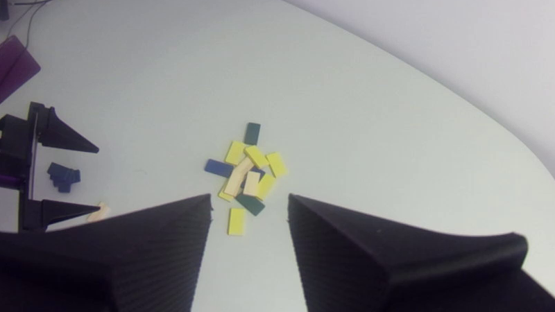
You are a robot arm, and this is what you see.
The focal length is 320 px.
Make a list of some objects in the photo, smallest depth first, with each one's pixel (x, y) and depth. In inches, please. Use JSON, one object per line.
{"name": "blue block", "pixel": [57, 172], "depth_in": 17.5}
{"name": "yellow block", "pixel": [236, 222], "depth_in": 17.5}
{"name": "dark green block", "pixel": [252, 204], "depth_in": 18.2}
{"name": "blue block", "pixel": [219, 168], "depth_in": 19.5}
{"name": "yellow block", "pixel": [279, 169], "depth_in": 19.6}
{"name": "yellow block", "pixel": [235, 154], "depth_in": 20.1}
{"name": "dark green block", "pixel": [252, 134], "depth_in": 21.1}

